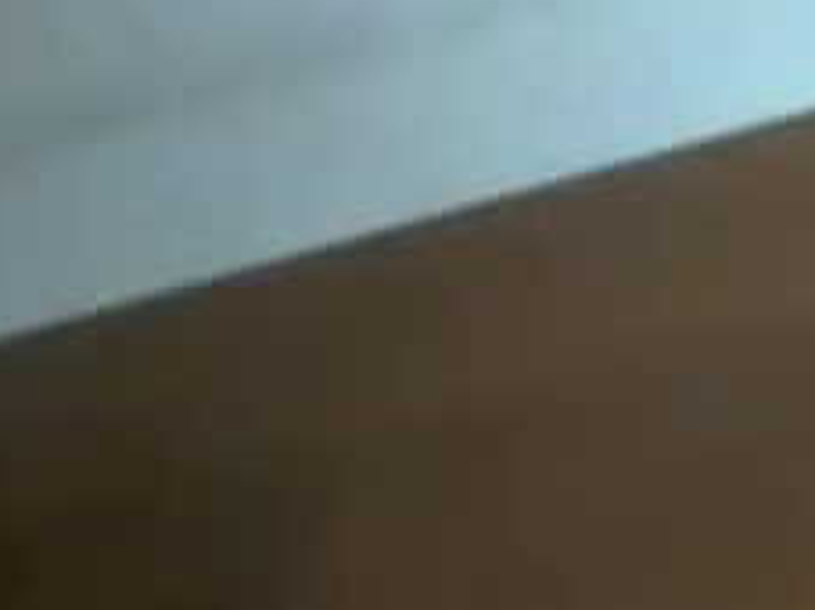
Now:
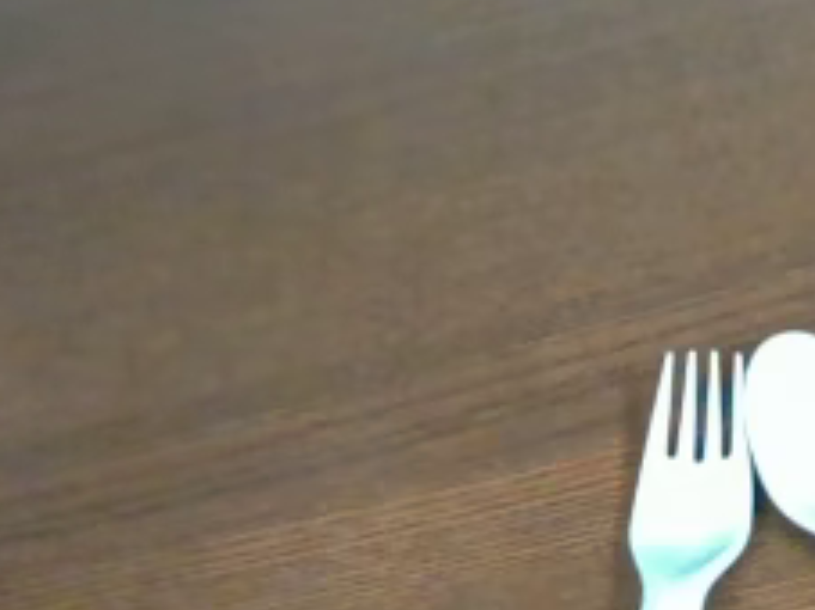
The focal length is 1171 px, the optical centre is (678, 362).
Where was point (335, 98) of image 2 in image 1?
[610, 567]
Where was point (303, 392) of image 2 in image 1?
out of view
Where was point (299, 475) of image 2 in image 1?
out of view
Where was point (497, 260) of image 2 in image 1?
out of view
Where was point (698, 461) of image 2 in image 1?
out of view
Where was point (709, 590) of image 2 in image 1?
out of view
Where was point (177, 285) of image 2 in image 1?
out of view
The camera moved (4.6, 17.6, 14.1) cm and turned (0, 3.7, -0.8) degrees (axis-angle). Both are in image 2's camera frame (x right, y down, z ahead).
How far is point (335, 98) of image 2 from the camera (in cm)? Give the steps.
Match in image 1: (610, 567)
Lens distortion: small
With the camera's turn undone = (610, 567) rotated by (0, -3.7, 0.8) degrees = (531, 567)
Disparity in y = 567 − 98 = 469 px
Pixels from centre = 567 − 362 = 205 px
Depth = (focal length × move down − pixels from centre × move ahead) / disparity = (1171 × 17.6 − 205 × 14.1) / 469 = (20609.6 − 2890.5) / 469 = 17719.1 / 469 = 37.8 cm
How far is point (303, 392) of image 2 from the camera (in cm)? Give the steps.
Match in image 1: out of view, so can't triangulate
Depth ≈ 29.6 cm
